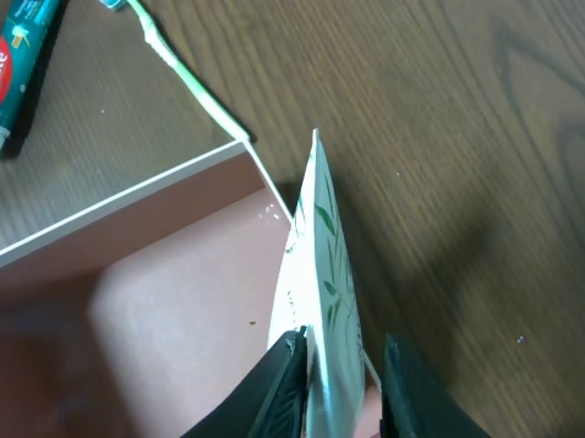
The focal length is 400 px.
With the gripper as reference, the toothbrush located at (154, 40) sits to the left.
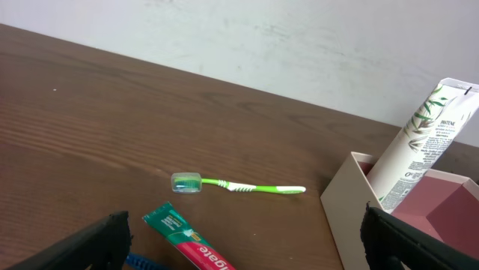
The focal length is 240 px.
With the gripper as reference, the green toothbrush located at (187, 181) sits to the left.
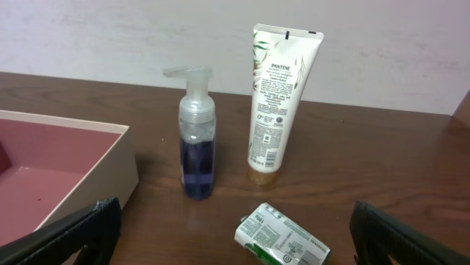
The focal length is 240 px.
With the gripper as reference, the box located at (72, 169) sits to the left.
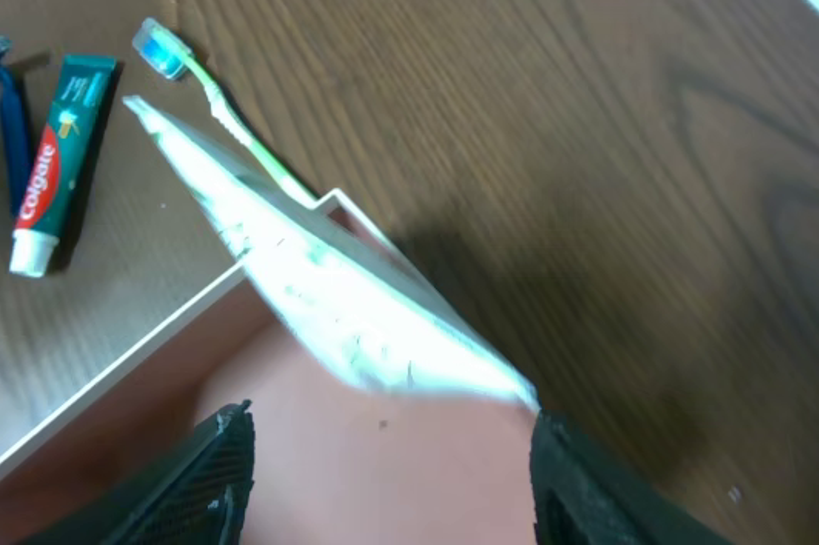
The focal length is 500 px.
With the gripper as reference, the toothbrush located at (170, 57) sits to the left.
